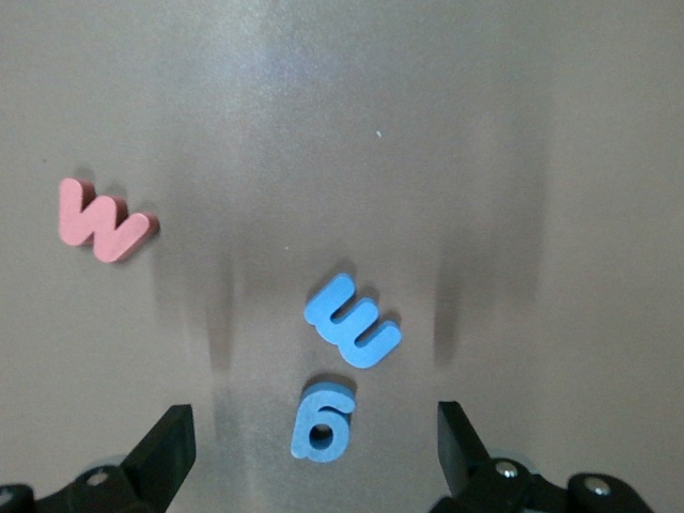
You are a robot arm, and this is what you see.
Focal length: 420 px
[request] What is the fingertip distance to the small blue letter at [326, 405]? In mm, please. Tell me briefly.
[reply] Around 10 mm, I'd say.
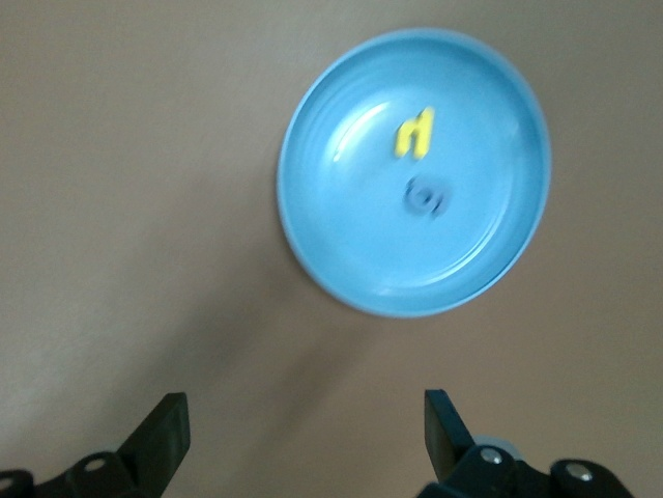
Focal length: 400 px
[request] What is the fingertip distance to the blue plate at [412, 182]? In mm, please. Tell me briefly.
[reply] Around 188 mm, I'd say.
